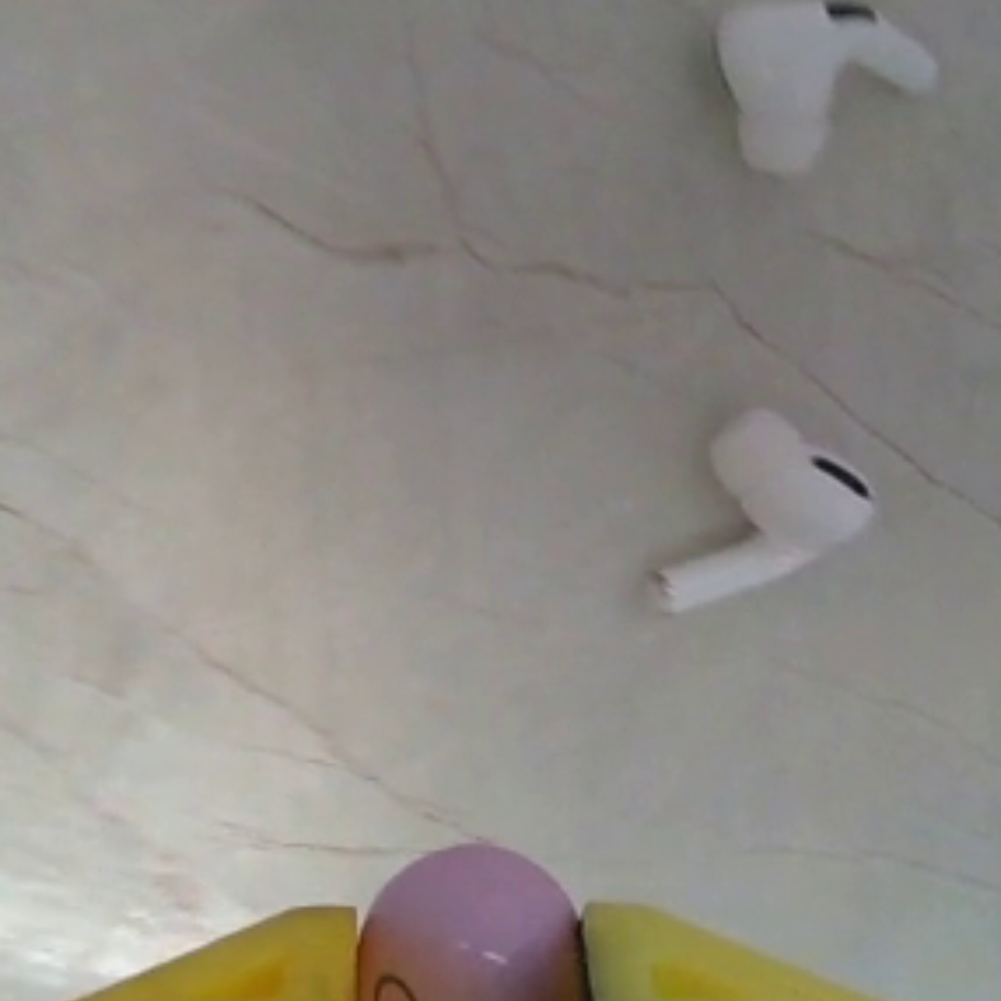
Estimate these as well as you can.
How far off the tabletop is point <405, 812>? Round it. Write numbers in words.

zero centimetres

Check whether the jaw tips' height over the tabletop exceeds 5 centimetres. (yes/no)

yes

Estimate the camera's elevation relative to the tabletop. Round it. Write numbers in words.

eighteen centimetres

